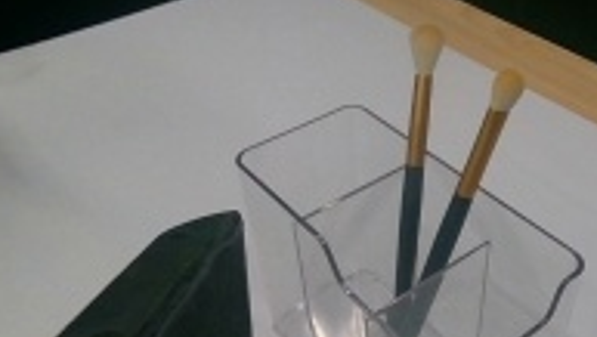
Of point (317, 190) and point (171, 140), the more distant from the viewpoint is point (171, 140).
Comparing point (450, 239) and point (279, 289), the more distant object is point (279, 289).
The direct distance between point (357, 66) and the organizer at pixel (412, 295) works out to 12.3 inches.
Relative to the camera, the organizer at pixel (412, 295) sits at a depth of 9.2 inches.
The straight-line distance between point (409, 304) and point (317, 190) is 3.1 inches.
